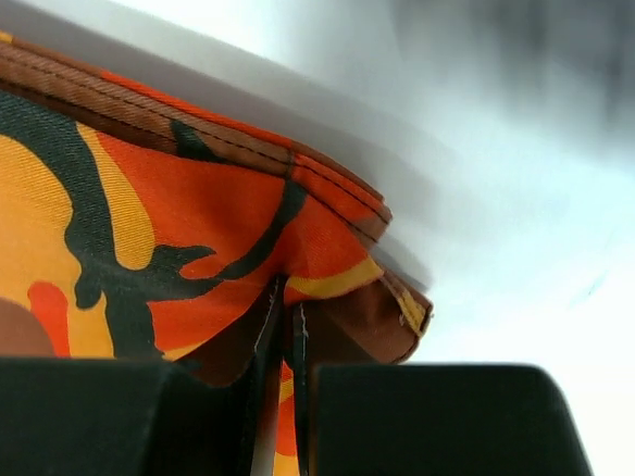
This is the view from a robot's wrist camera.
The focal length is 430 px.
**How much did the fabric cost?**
Can't tell from the photo

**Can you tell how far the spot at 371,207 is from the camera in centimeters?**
12.5 centimetres

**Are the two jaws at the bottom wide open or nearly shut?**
Nearly shut

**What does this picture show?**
A black gripper is at the edge of a piece of orange, brown and dark green patterned fabric with stitched hems, over a pale surface.

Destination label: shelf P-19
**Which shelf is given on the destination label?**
The label gives shelf P-19.

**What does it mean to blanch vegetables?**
Boil briefly, then cool in ice water

